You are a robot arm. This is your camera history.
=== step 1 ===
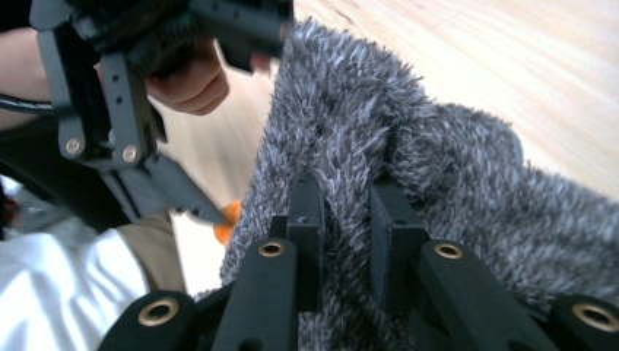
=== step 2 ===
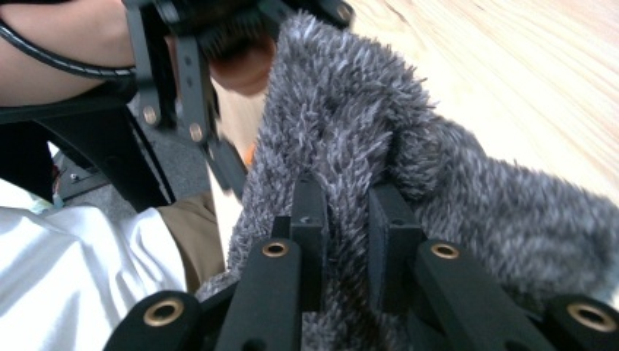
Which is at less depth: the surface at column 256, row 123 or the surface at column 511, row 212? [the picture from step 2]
The surface at column 511, row 212.
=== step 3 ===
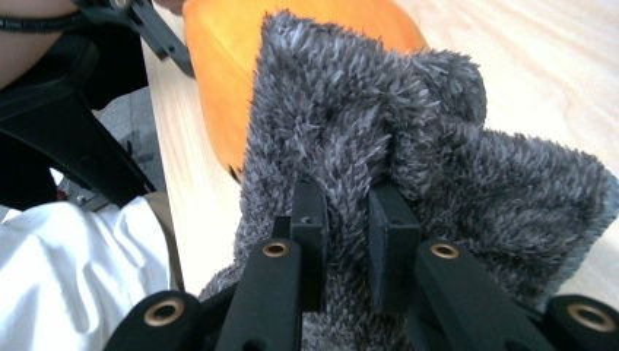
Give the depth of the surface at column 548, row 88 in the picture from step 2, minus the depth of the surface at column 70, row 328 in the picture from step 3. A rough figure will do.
42 millimeters.
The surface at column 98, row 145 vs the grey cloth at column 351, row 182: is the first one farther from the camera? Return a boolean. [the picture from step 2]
True
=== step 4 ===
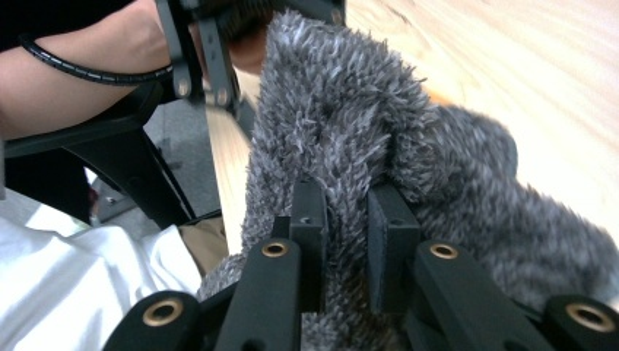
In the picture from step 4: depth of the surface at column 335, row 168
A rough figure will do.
89 millimeters.
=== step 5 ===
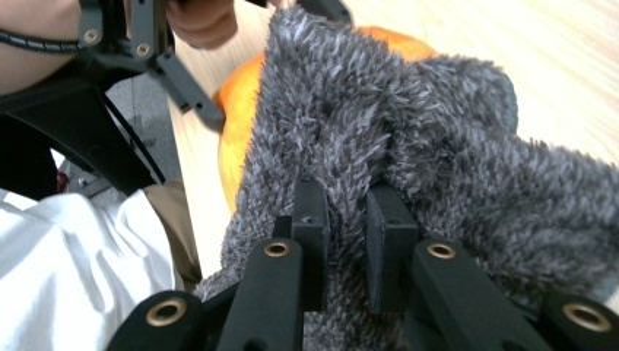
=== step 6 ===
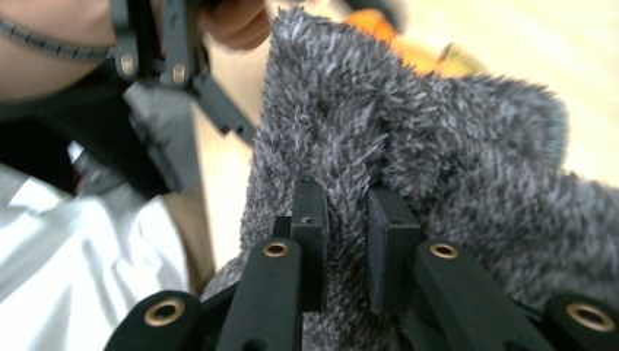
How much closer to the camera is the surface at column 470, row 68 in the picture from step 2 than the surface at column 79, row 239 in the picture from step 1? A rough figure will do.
803 millimeters.
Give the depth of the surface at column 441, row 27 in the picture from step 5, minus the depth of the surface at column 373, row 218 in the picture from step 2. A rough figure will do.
188 millimeters.
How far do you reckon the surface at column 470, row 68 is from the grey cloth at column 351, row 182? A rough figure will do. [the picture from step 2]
291 millimeters.
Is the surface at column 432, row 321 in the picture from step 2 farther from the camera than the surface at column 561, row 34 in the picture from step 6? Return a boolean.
False
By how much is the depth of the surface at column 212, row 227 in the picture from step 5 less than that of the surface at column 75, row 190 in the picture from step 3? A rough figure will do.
1112 millimeters.
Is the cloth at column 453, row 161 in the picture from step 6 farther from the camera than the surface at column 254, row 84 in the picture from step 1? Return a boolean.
False
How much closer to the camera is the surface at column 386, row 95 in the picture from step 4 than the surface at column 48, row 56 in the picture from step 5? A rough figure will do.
227 millimeters.
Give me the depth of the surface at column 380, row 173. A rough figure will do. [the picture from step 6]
91 millimeters.
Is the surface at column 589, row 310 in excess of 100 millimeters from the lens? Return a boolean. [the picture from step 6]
False
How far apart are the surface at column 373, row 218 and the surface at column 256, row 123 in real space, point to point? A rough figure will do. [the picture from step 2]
261 millimeters.
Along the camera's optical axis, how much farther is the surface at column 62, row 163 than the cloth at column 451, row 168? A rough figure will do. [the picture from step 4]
1001 millimeters.
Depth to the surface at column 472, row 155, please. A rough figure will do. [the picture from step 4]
92 millimeters.
